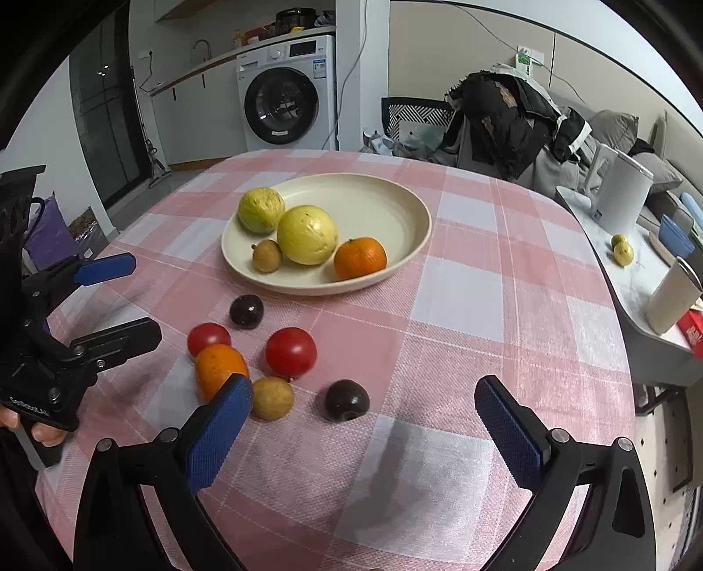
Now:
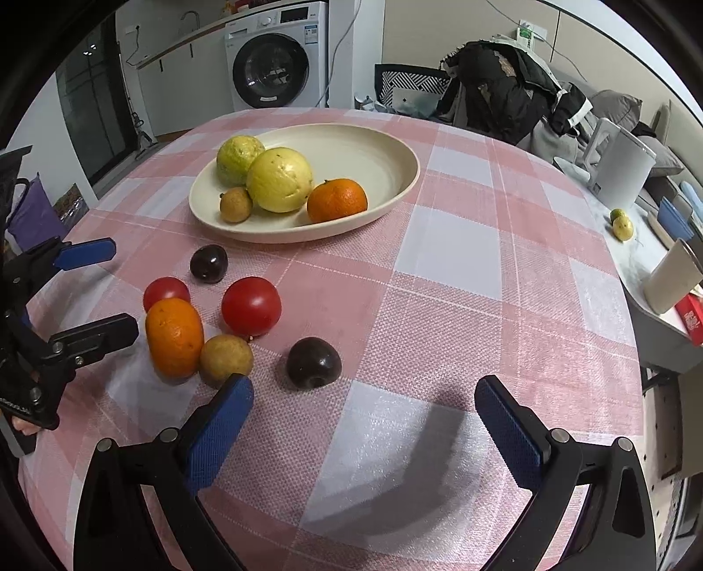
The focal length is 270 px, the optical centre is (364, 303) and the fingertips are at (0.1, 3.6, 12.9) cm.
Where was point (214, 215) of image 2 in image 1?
[245, 263]
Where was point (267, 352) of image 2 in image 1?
[305, 391]
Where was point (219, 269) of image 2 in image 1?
[257, 316]
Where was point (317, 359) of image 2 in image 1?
[351, 398]
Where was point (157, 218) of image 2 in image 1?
[187, 260]
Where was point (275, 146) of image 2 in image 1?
[298, 199]
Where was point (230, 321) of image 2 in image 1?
[273, 365]
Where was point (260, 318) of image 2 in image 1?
[300, 363]
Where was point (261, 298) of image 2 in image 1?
[300, 346]
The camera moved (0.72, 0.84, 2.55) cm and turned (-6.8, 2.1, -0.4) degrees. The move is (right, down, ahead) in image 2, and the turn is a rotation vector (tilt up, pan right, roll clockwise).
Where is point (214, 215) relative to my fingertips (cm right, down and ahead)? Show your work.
Same point in image 1: (245, 263)
Lens distortion: too large to triangulate
Depth ≈ 17.3 cm
Right of the camera ≈ -11.3 cm
Down from the camera ≈ -6.6 cm
From the fingertips = (right, down, depth) − fingertips = (-11.3, -6.6, 17.3) − (0.1, 3.6, 12.9) = (-11.4, -10.2, 4.4) cm
If I closed now, would that point be between the fingertips? no
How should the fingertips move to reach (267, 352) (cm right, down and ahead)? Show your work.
Same point in image 1: (305, 391)
Lens distortion: small
Corrected for the turn = (305, 391) rotated by (6.8, -2.1, 0.4) degrees = (296, 357)
Shift in x = 296 − 267 = 29 px
Pixels from centre = 296 − 364 = -68 px
Depth = (focal length × move right − pixels from centre × move ahead) ÷ shift = (270 × 0.72 − (-68) × 2.55) ÷ 29 = (194.4 − (-173.4)) ÷ 29 = 367.8 ÷ 29 = 12.7 cm
Right of the camera ≈ -4.8 cm
Down from the camera ≈ 2.5 cm
From the fingertips = (right, down, depth) − fingertips = (-4.8, 2.5, 12.7) − (0.1, 3.6, 12.9) = (-4.9, -1.1, -0.2) cm
If I closed now, would that point be between the fingertips? maybe
